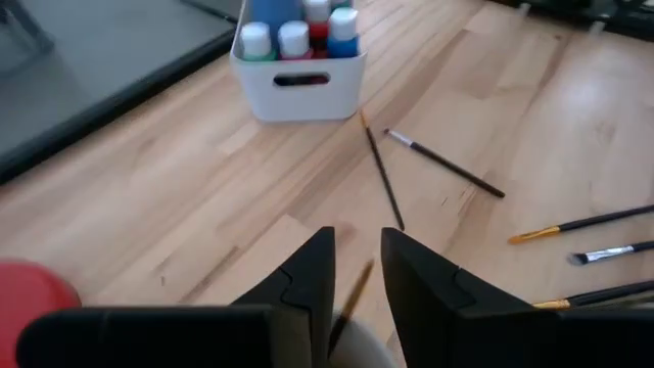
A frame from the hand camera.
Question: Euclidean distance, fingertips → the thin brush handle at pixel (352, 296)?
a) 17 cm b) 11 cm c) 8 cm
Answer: a)

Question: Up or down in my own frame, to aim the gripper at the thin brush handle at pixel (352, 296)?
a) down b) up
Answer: a)

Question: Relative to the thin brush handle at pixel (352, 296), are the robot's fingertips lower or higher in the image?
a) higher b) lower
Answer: a)

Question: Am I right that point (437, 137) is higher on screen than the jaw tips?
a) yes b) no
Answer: a)

